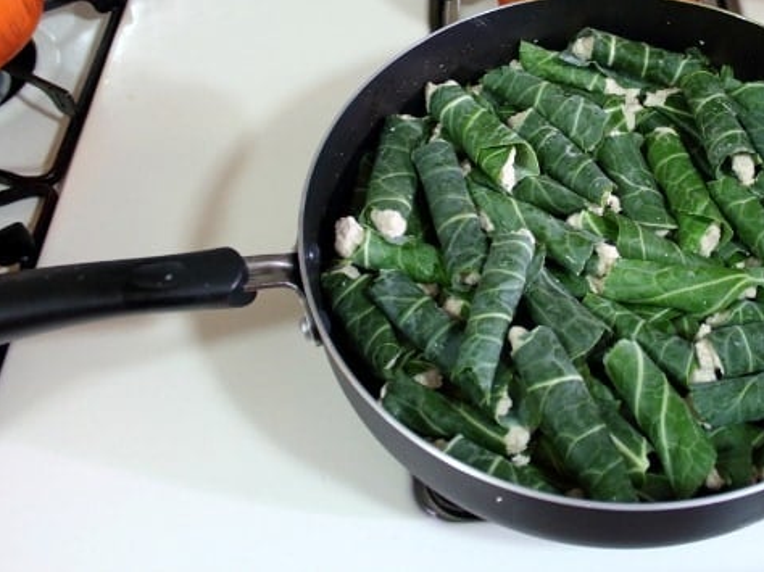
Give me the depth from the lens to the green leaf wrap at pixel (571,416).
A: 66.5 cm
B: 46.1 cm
A
